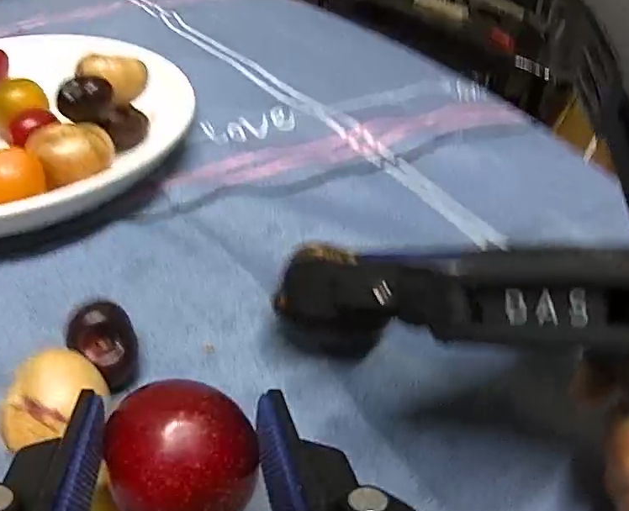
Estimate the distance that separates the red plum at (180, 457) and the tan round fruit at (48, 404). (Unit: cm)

The distance separating the red plum at (180, 457) and the tan round fruit at (48, 404) is roughly 5.7 cm.

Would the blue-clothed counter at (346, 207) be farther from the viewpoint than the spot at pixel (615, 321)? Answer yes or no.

Yes

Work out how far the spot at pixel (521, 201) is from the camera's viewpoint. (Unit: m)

From the viewpoint of this photo, the spot at pixel (521, 201) is 0.348 m away.

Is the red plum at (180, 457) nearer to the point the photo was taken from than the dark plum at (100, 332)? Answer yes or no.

Yes

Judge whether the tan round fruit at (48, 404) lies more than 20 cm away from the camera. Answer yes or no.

No

